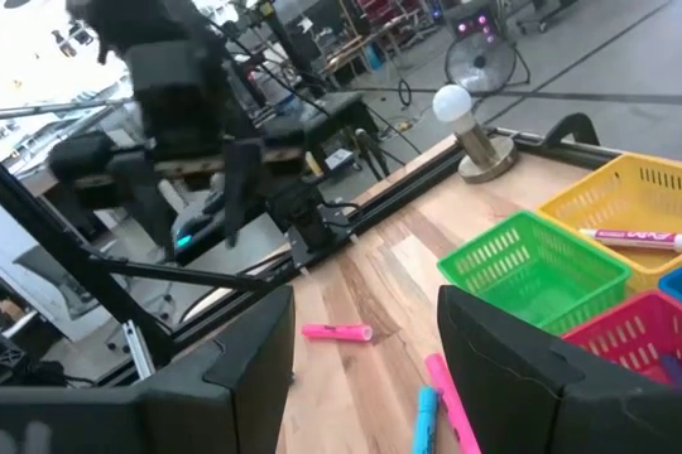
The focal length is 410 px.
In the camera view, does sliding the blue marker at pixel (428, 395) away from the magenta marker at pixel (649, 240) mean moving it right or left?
left
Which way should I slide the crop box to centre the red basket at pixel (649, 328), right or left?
right
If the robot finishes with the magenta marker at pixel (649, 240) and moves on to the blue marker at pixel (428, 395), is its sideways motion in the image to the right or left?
left
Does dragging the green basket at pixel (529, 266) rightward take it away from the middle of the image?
yes
